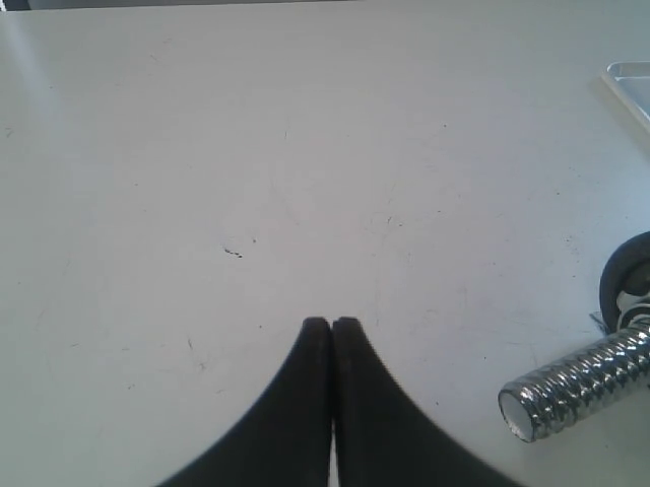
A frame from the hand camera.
<question>Compared with the point at x=428, y=320, is the point at x=149, y=93 closer to the camera?</question>
<answer>no</answer>
<question>What depth does the camera see the point at x=316, y=39 at? (Unit: metres) A rough figure will do.</question>
<answer>about 0.58 m</answer>
<question>Give me the depth of the point at x=502, y=75. (Unit: metres) A rough figure will do.</question>
<answer>about 0.51 m</answer>
<question>Please report the distance between the lens and the point at x=373, y=91. (Unit: metres) A rough figure will do.</question>
<answer>about 0.49 m</answer>
<question>Estimate depth: the point at x=389, y=131. (Unit: metres) A rough figure will do.</question>
<answer>about 0.43 m</answer>
<question>how far away is the point at x=115, y=392 from the camera in this shot
(Unit: metres) A rough figure will do.</question>
<answer>about 0.25 m</answer>
